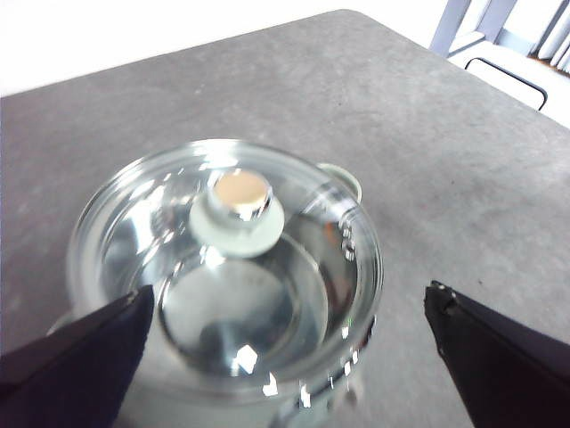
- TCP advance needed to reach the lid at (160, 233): 24 centimeters.
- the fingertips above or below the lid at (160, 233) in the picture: Below.
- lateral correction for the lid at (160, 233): Left.
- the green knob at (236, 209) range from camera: 28 centimeters.
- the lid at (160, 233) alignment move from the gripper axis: 13 centimeters to the left, 8 centimeters down.
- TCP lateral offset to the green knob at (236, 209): 4 centimeters to the left.
